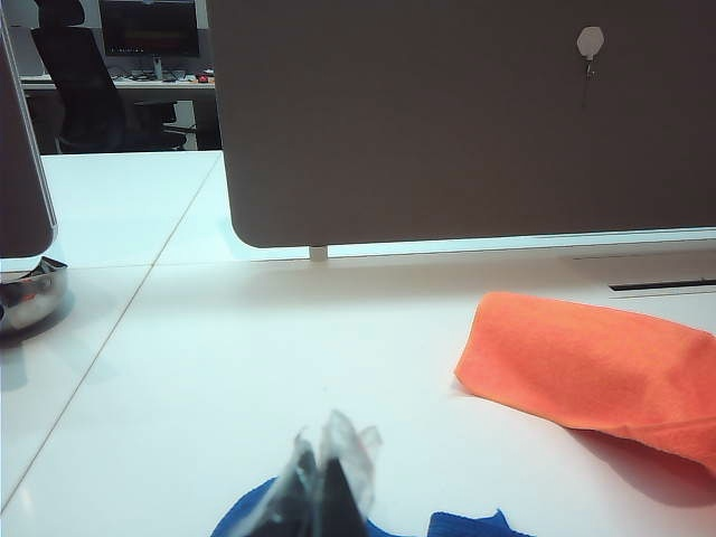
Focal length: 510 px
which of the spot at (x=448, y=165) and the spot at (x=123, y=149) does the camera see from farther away The spot at (x=123, y=149) is farther.
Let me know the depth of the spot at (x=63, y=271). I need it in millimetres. That's 494 millimetres.
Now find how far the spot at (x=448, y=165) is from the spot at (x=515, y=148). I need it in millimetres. Roughly 83 millimetres.
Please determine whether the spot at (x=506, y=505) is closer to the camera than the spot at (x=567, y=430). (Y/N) Y.
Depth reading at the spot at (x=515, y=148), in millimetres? About 609 millimetres.
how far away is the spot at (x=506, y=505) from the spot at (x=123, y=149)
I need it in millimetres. I'd say 3110 millimetres.
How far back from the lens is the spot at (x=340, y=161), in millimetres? Close to 587 millimetres.
